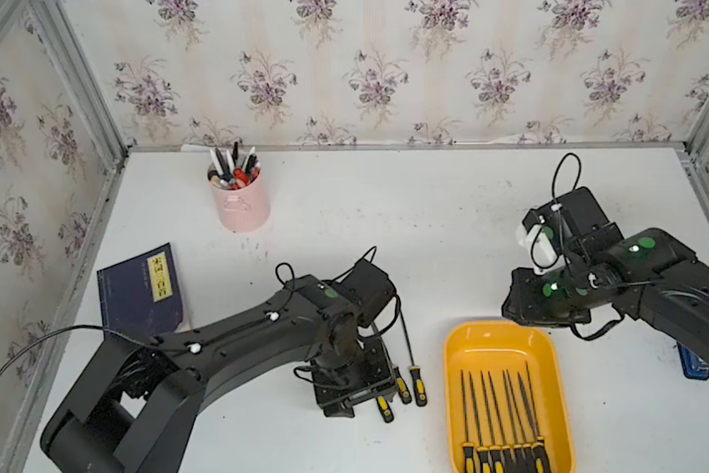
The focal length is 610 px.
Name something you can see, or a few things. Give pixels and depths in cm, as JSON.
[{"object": "pens in cup", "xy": [230, 170], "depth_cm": 106.1}, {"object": "pink pen cup", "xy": [245, 208], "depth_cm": 103.8}]
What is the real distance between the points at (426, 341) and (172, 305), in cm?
40.9
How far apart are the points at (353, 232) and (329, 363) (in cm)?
41.4
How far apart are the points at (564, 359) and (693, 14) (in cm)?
63.5
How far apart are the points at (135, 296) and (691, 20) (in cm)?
105.8
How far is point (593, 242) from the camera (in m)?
0.64
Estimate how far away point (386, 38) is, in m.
1.08
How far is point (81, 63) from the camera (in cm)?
108.0
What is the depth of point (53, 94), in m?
1.07
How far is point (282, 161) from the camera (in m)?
1.22
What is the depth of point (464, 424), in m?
0.87
